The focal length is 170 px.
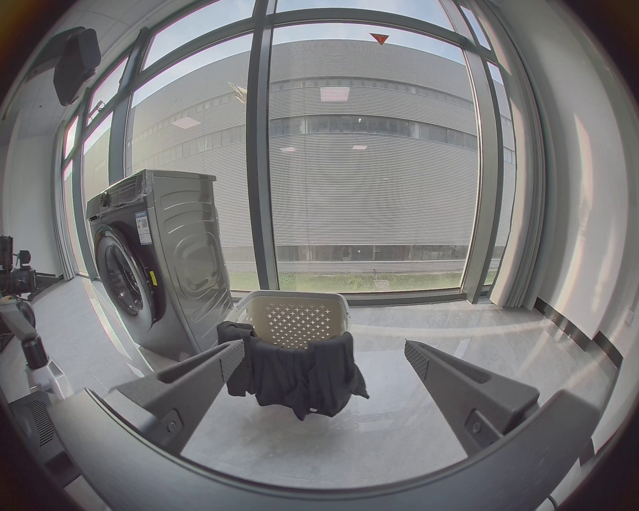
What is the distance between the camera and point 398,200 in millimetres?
973

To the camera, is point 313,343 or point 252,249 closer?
point 313,343

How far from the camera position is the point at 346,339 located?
40.1cm

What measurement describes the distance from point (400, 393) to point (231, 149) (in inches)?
59.92

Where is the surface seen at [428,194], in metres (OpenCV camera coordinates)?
(0.683, -0.384, 0.948)

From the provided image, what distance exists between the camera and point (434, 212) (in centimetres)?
98.2

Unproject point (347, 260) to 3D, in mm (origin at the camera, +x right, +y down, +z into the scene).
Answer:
(181, 30, 1110)

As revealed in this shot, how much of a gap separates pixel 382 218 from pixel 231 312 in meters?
0.93

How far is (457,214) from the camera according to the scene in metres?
0.97

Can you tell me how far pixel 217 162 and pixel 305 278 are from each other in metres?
0.97

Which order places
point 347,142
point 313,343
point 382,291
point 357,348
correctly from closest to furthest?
point 313,343 < point 357,348 < point 347,142 < point 382,291

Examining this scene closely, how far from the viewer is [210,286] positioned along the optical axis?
71.5 cm

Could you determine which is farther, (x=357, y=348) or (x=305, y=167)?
(x=305, y=167)

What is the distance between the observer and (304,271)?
1.15 meters

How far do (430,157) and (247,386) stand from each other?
1419mm

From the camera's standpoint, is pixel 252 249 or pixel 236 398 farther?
pixel 252 249

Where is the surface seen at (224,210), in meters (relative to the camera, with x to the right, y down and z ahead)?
(-0.625, -0.297, 1.030)

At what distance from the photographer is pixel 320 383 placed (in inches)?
15.32

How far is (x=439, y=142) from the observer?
2.719 ft

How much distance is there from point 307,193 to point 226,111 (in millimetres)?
774

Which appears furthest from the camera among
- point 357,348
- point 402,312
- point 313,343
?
point 402,312

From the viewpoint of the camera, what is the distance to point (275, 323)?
69.0cm

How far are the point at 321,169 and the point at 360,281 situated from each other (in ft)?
2.48
